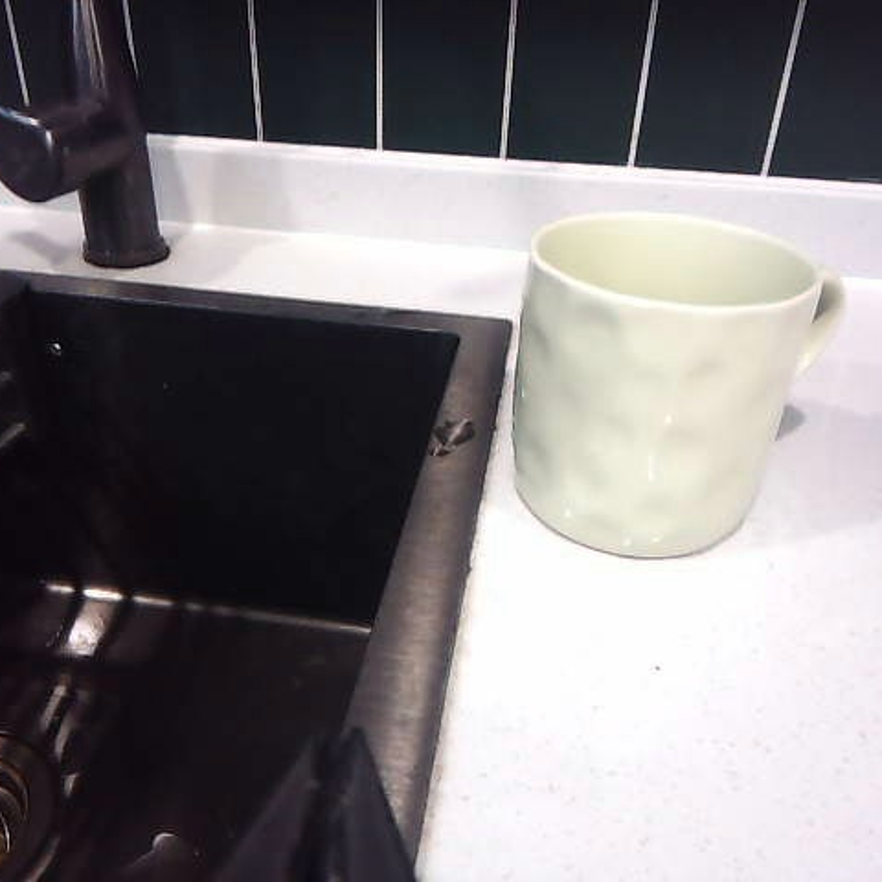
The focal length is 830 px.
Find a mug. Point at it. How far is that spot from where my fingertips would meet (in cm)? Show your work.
Where the fingertips would meet: at (346, 763), depth ≈ 9.6 cm
Mug: at (666, 384), depth ≈ 24.6 cm
Ahead = object depth − fingertip depth = 24.6 − 9.6 = 15.0 cm
Right of the fingertips ≈ 8.0 cm
Down from the fingertips ≈ -5.3 cm
Distance = √(ahead² + right² + down²) = √(15.0² + 8.0² + (-5.3)²) = 17.8 cm
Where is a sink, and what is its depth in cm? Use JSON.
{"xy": [432, 550], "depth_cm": 27.7}
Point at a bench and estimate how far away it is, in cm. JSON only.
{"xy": [780, 717], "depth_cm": 22.6}
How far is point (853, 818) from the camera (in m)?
0.201
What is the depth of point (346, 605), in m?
0.507
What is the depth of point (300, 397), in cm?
44.3
